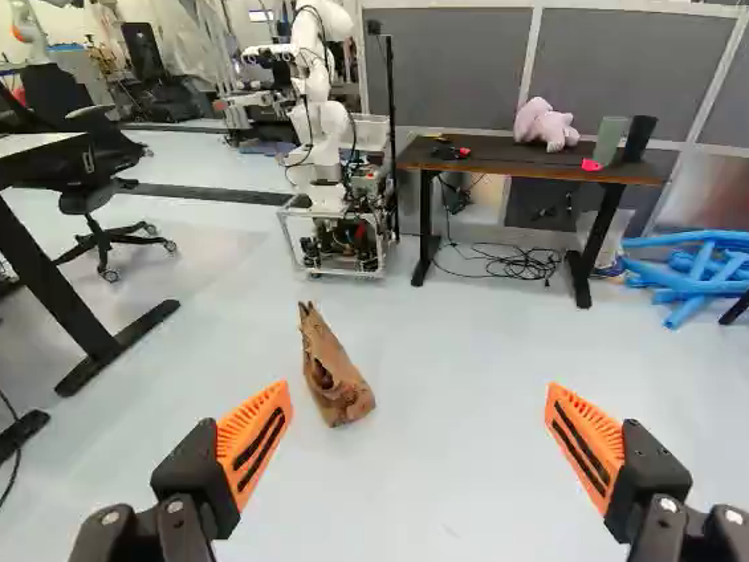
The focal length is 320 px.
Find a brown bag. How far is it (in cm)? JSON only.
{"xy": [337, 391], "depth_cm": 92.5}
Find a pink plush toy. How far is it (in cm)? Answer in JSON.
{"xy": [548, 125], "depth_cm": 140.9}
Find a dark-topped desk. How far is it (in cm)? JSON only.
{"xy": [500, 162], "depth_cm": 134.7}
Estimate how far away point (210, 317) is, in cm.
152.9
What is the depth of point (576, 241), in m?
1.990
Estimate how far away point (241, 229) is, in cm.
224.7
